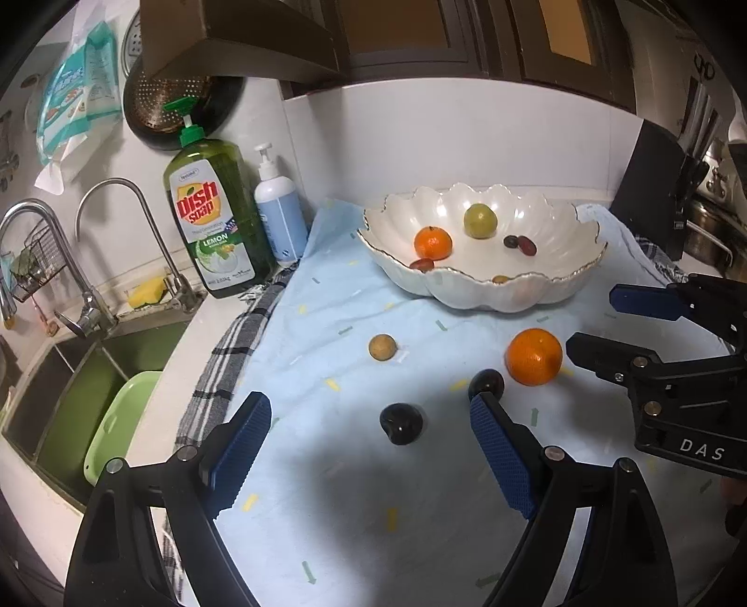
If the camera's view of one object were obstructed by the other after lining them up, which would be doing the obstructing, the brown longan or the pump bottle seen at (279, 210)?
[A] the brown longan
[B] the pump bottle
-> A
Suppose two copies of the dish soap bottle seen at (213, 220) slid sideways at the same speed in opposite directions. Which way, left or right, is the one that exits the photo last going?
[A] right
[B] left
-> A
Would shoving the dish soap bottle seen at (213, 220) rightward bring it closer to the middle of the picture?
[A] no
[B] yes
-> B
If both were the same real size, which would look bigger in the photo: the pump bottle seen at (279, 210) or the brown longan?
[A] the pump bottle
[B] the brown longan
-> B
